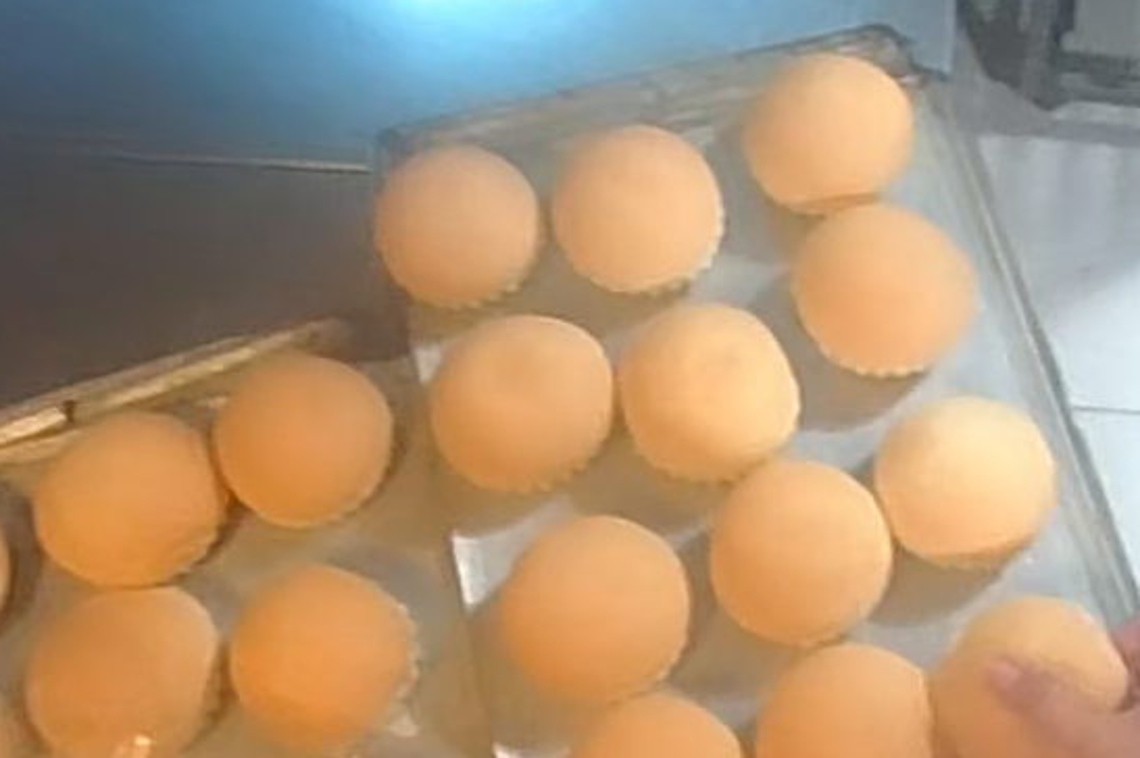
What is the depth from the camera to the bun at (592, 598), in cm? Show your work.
Opposite edges: (493, 610), (691, 610)
Real span across the line of sight ≈ 9.9 cm
Span in the image = 691 − 493 = 198 px
Focal length ≈ 1380 px
Depth = focal length × real span / span in the image = 1380 × 9.9 / 198 = 69.0 cm
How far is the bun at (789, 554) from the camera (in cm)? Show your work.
Opposite edges: (798, 459), (798, 648)
Real span across the line of sight ≈ 9.5 cm
Span in the image = 648 − 459 = 189 px
Depth = focal length × real span / span in the image = 1380 × 9.5 / 189 = 69.4 cm
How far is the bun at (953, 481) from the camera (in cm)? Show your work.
Opposite edges: (872, 481), (1057, 481)
Real span across the line of sight ≈ 9.5 cm
Span in the image = 1057 − 872 = 185 px
Depth = focal length × real span / span in the image = 1380 × 9.5 / 185 = 70.9 cm
